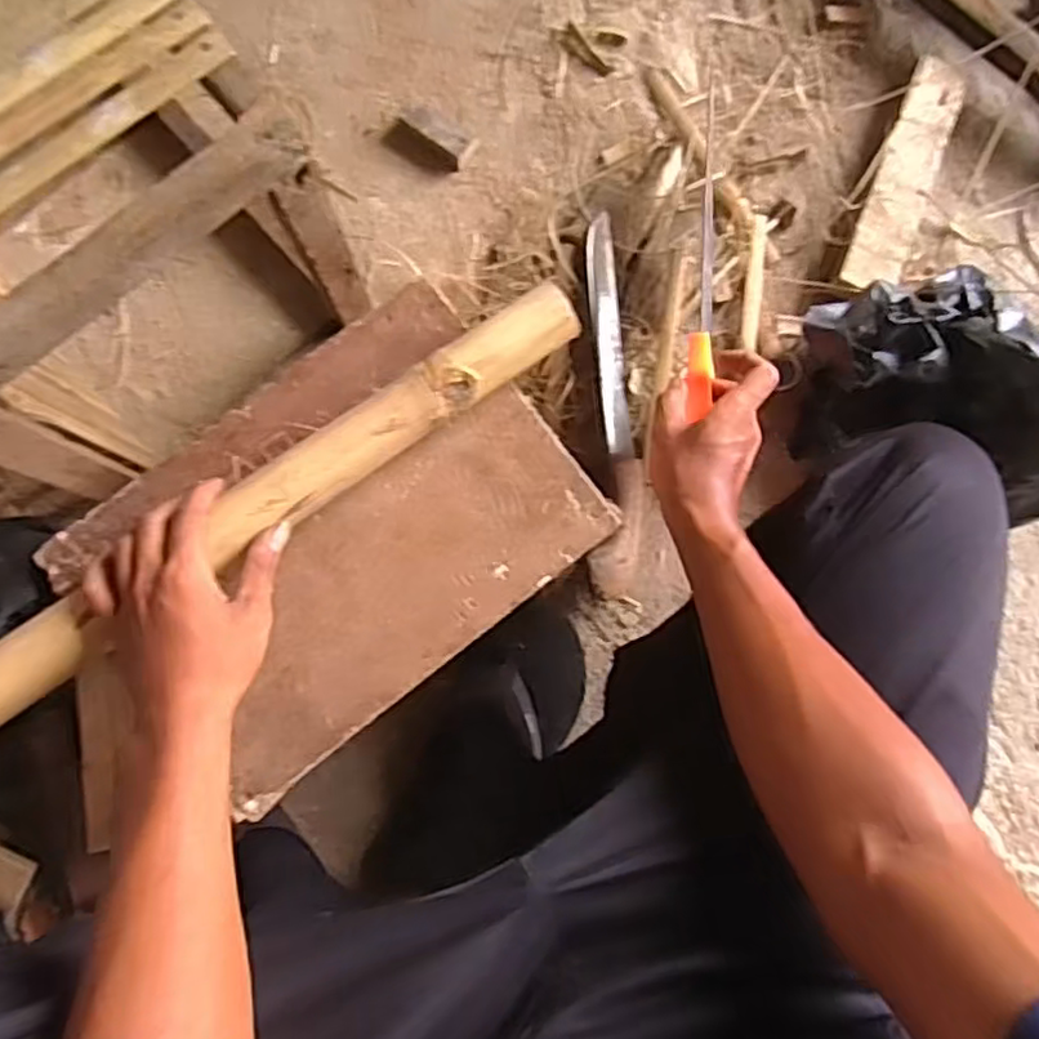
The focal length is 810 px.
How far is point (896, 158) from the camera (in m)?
0.79
